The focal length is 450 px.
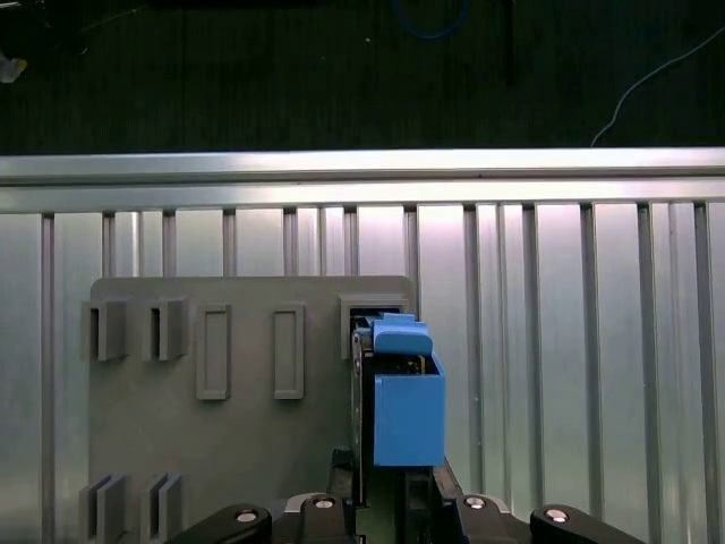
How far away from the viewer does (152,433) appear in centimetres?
28.2

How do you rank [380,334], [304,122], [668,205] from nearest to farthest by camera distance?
1. [380,334]
2. [668,205]
3. [304,122]

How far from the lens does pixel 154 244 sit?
290mm

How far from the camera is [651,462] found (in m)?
0.30

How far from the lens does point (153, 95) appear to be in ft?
3.59

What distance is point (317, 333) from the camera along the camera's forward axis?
285mm

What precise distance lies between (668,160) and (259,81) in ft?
3.30

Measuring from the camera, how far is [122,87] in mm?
1093

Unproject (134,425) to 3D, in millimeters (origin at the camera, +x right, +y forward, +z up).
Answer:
(-145, 281, -94)

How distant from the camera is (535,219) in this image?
0.30 metres

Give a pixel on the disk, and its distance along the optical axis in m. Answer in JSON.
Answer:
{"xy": [401, 397], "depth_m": 0.122}

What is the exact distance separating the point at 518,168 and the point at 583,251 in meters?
0.07

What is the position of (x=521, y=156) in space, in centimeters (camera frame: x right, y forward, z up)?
(10.6, 29.9, 8.1)

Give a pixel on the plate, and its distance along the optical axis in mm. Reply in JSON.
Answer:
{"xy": [237, 455], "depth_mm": 283}

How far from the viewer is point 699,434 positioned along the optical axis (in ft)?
0.99

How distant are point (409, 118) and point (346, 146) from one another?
0.569 feet

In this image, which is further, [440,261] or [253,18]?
[253,18]

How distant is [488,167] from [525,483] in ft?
0.70

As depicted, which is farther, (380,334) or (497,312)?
(497,312)
